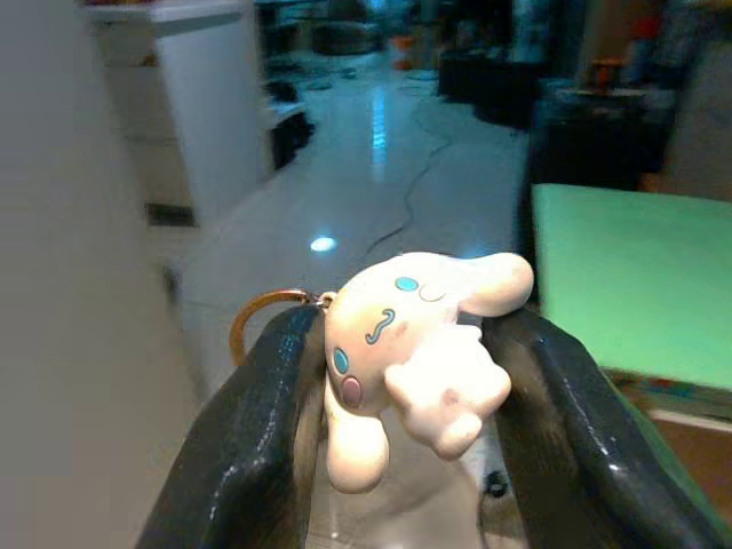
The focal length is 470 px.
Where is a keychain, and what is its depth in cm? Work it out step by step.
Pixel: (400, 351)
Edges: (369, 267), (419, 440)
Size in pixels = √((419 - 369)² + (440 - 267)²) = 180 px
Physical size ≈ 3.4 cm
Distance from the camera = focal length × physical size / size in pixels = 470 × 3.4 / 180 = 8.9 cm
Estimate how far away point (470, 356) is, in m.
0.08
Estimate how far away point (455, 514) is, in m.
0.86
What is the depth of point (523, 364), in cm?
7.8
